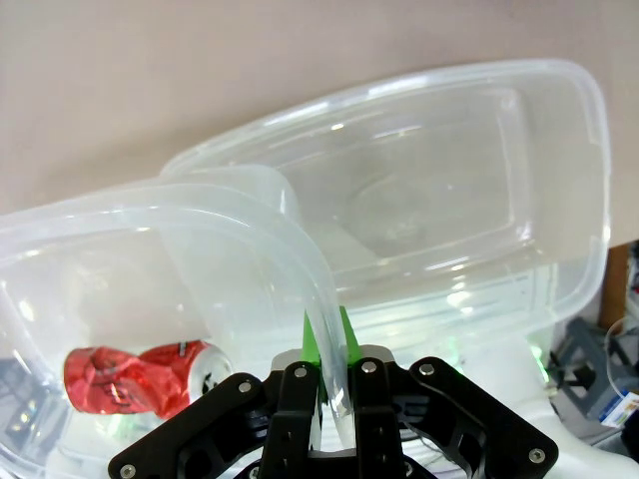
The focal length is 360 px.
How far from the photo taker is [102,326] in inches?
15.22

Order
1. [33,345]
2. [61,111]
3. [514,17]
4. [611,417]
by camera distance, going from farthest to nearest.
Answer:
[611,417] → [33,345] → [61,111] → [514,17]

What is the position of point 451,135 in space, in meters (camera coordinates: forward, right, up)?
(0.293, 0.115, 0.097)

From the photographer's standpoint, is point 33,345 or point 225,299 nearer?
point 225,299

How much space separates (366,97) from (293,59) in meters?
0.069

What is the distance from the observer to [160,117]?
29.2 centimetres

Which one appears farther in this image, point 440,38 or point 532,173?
point 532,173

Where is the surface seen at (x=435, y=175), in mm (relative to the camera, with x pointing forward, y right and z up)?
(309, 104, 64)

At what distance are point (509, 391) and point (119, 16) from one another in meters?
0.684

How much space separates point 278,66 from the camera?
27.4 cm

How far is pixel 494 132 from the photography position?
290 millimetres

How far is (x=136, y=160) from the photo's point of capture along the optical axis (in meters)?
0.310

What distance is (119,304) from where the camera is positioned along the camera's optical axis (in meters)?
0.366

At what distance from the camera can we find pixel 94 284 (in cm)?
35.6

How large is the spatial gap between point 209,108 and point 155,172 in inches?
3.22

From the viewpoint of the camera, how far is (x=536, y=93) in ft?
0.889

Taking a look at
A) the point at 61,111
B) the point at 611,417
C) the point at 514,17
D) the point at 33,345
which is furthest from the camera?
the point at 611,417

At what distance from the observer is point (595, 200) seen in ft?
1.018

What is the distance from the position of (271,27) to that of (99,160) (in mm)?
210

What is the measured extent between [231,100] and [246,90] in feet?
0.051

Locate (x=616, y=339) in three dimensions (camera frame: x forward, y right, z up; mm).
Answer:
(1323, 1471, -463)

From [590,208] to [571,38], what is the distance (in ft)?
0.592

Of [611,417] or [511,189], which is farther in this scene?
[611,417]
